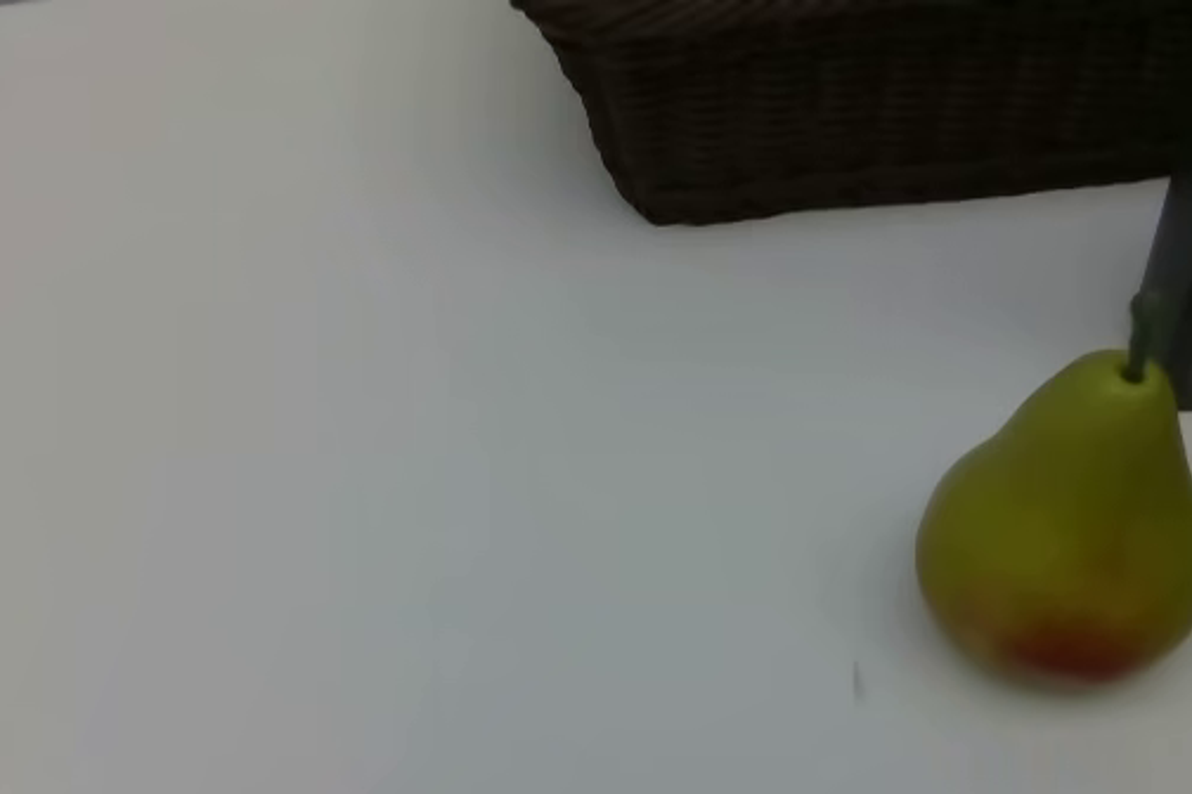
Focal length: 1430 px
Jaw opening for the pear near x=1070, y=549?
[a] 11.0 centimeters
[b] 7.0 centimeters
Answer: b
